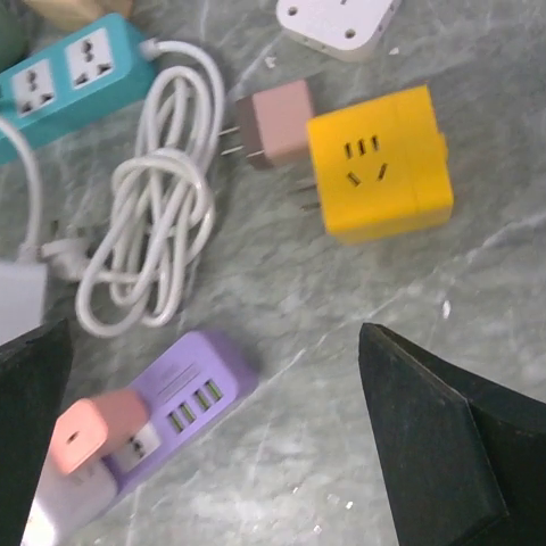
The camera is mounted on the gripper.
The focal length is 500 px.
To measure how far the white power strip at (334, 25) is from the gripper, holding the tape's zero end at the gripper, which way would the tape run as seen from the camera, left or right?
right
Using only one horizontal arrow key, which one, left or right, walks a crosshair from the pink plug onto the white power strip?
right
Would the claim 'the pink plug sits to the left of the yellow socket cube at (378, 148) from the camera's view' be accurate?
yes
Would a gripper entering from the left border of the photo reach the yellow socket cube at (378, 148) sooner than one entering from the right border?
no
